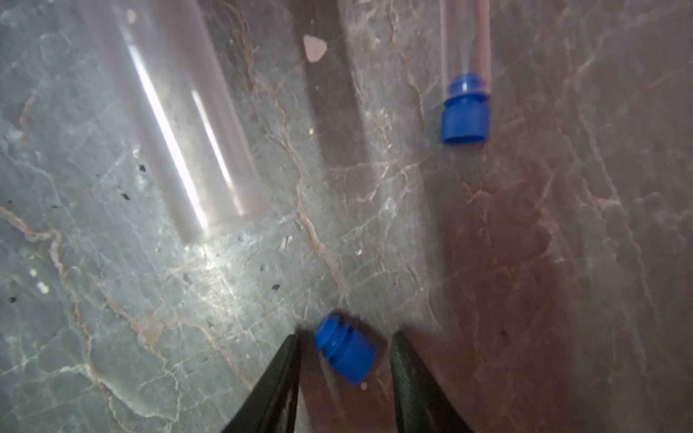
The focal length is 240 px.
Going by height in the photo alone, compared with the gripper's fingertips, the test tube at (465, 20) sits higher.
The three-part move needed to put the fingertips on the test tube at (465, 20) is 2 inches to the right, 4 inches up and 2 inches forward.
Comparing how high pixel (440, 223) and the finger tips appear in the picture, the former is higher.
